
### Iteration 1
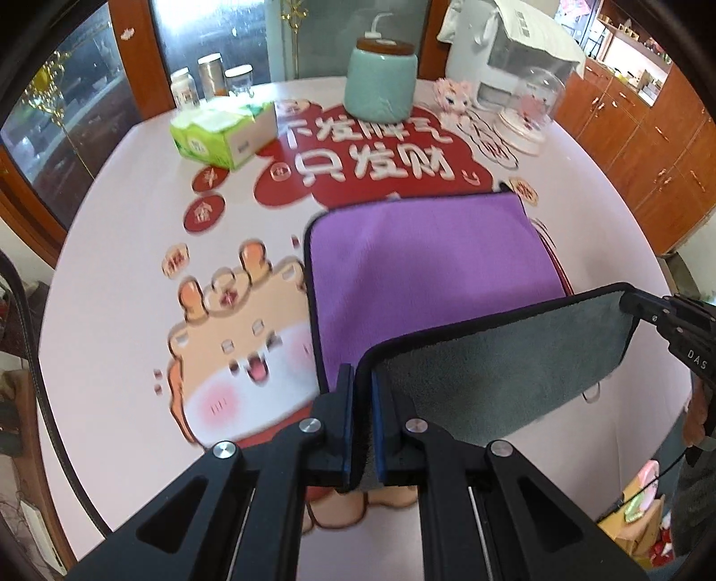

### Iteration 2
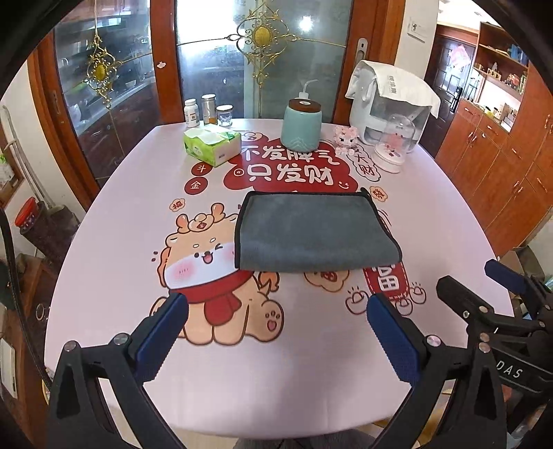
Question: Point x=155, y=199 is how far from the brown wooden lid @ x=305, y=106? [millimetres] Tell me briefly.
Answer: Somewhere around 440 millimetres.

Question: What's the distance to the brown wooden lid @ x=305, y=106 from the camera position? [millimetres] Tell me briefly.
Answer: About 481 millimetres.

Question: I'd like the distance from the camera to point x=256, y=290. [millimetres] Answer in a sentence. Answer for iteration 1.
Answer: Its depth is about 244 millimetres.

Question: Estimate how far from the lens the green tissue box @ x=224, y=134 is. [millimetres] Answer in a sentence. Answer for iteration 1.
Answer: I'd say 259 millimetres.

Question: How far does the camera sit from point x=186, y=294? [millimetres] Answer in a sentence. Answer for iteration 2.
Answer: I'd say 307 millimetres.

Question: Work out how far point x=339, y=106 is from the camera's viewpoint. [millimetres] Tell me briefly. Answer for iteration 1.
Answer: Depth: 398 millimetres.

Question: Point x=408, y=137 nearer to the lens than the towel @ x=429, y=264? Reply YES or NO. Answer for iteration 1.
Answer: NO

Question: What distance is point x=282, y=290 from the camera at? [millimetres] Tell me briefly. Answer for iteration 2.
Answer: Somewhere near 323 millimetres.

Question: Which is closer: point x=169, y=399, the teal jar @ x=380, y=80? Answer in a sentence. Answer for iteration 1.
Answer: Point x=169, y=399 is closer to the camera.

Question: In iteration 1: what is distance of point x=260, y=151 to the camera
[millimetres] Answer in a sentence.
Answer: That's 331 millimetres.

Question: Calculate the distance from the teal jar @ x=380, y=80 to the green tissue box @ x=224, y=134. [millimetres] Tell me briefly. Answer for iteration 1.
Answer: About 229 millimetres, straight-line.

